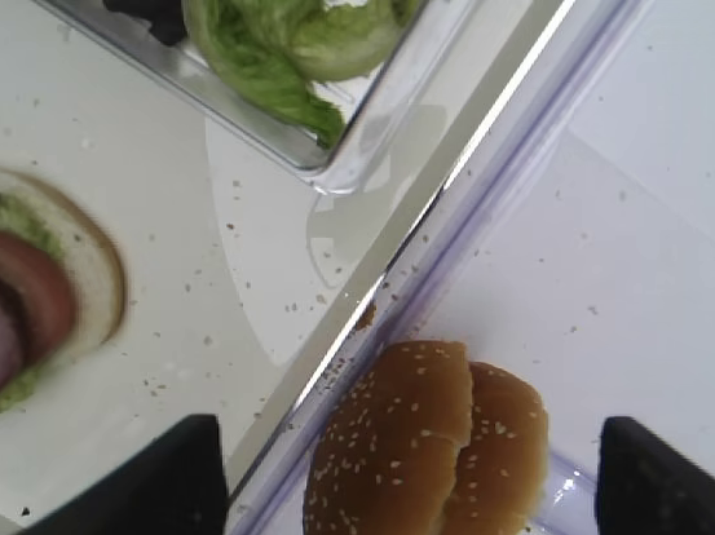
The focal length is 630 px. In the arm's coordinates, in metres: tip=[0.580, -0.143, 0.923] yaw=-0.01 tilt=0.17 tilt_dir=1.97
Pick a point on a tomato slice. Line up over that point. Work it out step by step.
Tomato slice: pixel (25, 268)
Where the gripper would land: (433, 291)
Gap right in the picture ~ -0.150 m
Gap up in the picture ~ 0.013 m
Picture right, in the arm's axes = (cos(yaw), sin(yaw)) = (cos(-0.01), sin(-0.01)) = (1.000, -0.010)
Picture up, in the arm's axes = (-sin(yaw), cos(yaw)) = (0.010, 1.000)
Move = gap right * picture right + gap up * picture up = -0.150 * (1.000, -0.010) + 0.013 * (0.010, 1.000) = (-0.150, 0.014) m
Target = tip + move = (0.580, -0.143) + (-0.150, 0.014) = (0.430, -0.129) m
Length of the move = sqrt((-0.150)**2 + 0.014**2) = 0.151 m
Lined up before the move (within 0.02 m)? 0.151 >= 0.02, so no
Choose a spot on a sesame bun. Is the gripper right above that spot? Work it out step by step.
Sesame bun: pixel (380, 478)
Where the gripper would land: (433, 291)
Gap right in the picture ~ -0.013 m
Gap up in the picture ~ -0.037 m
Picture right, in the arm's axes = (cos(yaw), sin(yaw)) = (cos(-0.01), sin(-0.01)) = (1.000, -0.010)
Picture up, in the arm's axes = (-sin(yaw), cos(yaw)) = (0.010, 1.000)
Move = gap right * picture right + gap up * picture up = -0.013 * (1.000, -0.010) + (-0.037) * (0.010, 1.000) = (-0.013, -0.037) m
Target = tip + move = (0.580, -0.143) + (-0.013, -0.037) = (0.567, -0.180) m
Length of the move = sqrt((-0.013)**2 + (-0.037)**2) = 0.039 m
Lined up (within 0.02 m)? 0.039 >= 0.02, so no
